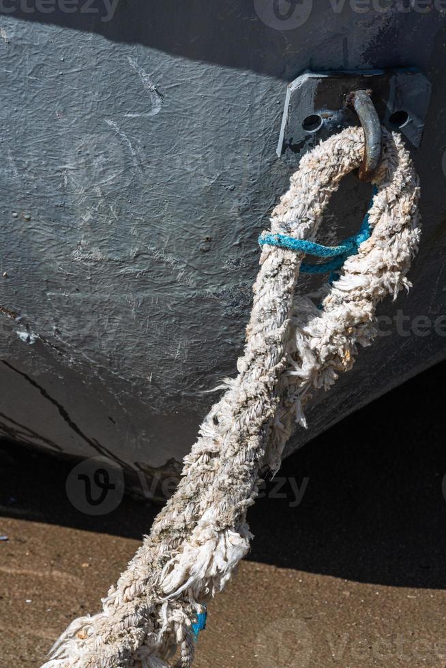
Input: which one closer to camera, the spot at pixel [144, 365] or the spot at pixel [164, 536]?
Output: the spot at pixel [164, 536]
Input: Along the viewing direction, how far away is the metal mounting plate? Give it in m.
Output: 2.05 metres
Input: Between the spot at pixel [144, 365] and the metal mounting plate at [339, 117], what's the distance? Give it in m.
Output: 0.67 metres
